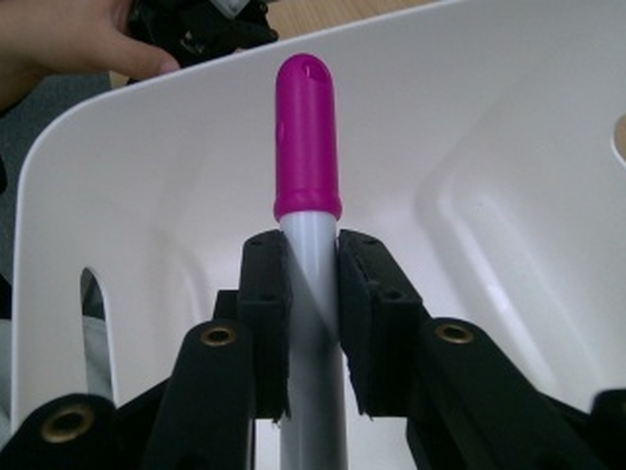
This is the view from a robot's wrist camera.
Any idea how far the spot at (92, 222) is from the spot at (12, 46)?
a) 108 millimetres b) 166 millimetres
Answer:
b
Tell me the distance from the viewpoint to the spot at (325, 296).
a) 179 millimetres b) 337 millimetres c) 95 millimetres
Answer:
c
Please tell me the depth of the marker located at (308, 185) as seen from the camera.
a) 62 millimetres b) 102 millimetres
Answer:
b
